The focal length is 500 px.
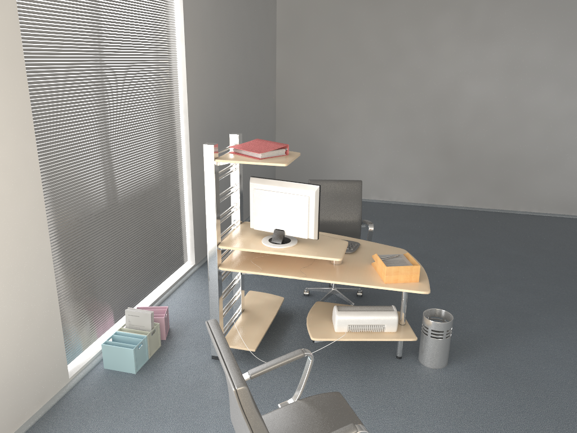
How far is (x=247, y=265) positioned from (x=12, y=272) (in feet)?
4.62

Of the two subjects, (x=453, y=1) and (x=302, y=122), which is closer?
(x=453, y=1)

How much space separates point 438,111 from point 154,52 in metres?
4.36

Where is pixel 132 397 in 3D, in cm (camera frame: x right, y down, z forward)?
(-100, 116, 321)

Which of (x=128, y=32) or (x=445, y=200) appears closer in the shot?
(x=128, y=32)

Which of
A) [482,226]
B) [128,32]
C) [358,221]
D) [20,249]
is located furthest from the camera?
[482,226]

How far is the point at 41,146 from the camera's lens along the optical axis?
2.97 metres

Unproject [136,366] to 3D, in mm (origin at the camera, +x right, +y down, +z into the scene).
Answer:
(-1052, 1036, 3447)

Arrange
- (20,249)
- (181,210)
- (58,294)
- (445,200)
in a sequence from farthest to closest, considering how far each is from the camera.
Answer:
(445,200)
(181,210)
(58,294)
(20,249)

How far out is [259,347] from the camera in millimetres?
3791

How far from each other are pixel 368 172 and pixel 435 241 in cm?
190

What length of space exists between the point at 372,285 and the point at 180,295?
211 cm

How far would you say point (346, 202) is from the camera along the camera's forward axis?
4.49m

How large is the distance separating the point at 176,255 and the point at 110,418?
6.64 feet

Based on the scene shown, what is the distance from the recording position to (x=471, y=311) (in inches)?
172

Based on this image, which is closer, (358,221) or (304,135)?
(358,221)

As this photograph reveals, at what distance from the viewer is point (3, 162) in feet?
8.58

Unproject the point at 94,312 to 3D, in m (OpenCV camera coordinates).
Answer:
(-1.41, 0.69, 3.63)

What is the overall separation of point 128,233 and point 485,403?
287 cm

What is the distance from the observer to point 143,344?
353cm

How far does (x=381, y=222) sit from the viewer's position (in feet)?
22.0

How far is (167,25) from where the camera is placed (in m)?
4.31

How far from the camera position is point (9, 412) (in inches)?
111
